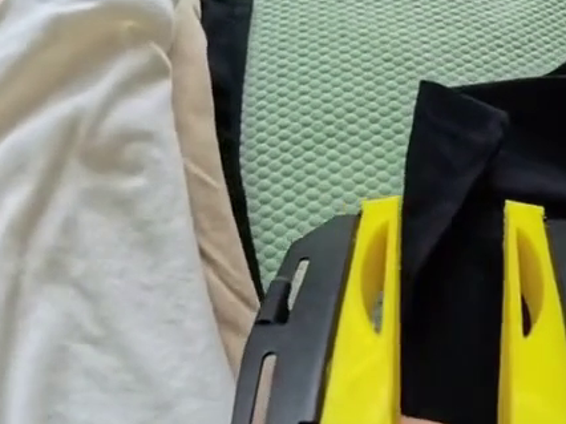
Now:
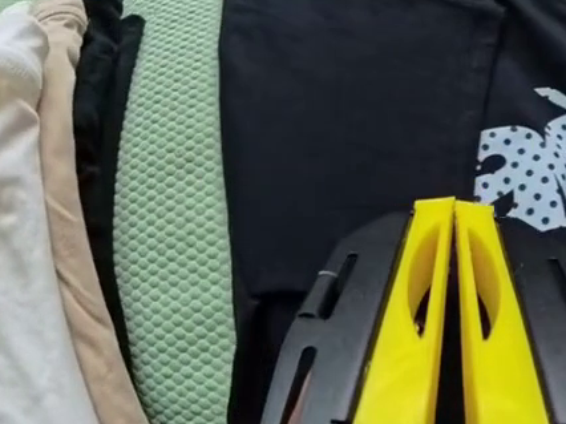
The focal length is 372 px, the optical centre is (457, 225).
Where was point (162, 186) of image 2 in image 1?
[274, 166]
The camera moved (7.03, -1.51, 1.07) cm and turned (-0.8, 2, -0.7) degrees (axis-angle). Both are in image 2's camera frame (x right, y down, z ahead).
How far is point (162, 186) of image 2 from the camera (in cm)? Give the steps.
Same point in image 1: (274, 166)
Lens distortion: too large to triangulate
Depth ≈ 19.2 cm
